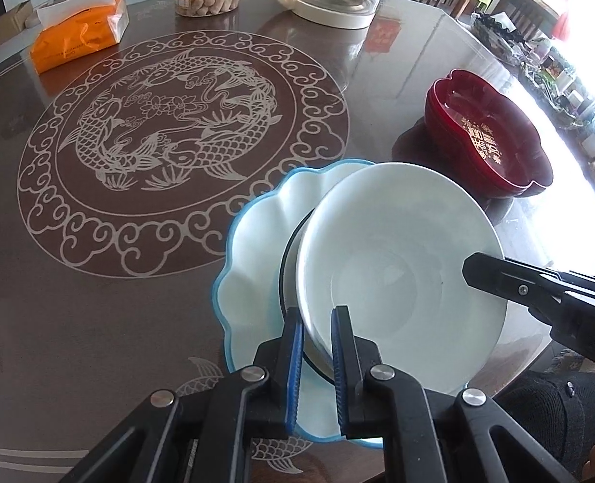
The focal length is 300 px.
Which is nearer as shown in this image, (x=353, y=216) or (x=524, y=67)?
(x=353, y=216)

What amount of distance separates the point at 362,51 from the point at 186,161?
291 millimetres

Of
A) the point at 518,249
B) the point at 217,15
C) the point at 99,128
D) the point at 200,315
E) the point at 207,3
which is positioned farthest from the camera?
the point at 217,15

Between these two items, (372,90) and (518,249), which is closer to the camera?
(518,249)

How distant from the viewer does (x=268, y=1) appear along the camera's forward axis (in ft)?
1.239

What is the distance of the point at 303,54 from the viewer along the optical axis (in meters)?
0.317

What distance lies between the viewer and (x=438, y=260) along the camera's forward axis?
0.154 m

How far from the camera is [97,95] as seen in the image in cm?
25.0

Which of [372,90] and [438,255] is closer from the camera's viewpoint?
[438,255]

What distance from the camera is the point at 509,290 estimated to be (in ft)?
0.373

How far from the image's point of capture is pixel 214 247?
0.687 ft

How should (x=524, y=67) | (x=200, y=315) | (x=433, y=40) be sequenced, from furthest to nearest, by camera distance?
(x=524, y=67) > (x=433, y=40) > (x=200, y=315)

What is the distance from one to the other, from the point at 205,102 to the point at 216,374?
0.243 meters

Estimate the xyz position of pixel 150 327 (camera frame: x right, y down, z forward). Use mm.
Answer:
(-102, 58, 181)

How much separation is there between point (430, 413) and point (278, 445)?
144mm

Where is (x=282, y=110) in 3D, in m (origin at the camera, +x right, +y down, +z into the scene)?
(-0.016, -0.128, 0.271)

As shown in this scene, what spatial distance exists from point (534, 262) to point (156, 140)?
410 mm

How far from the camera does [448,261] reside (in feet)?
0.496

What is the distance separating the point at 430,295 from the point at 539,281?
0.064m

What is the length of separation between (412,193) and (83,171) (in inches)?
10.62

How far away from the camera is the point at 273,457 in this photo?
160 mm

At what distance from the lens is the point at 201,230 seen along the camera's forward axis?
0.213m

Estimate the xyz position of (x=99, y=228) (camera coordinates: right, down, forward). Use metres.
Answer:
(-0.159, -0.010, 0.199)
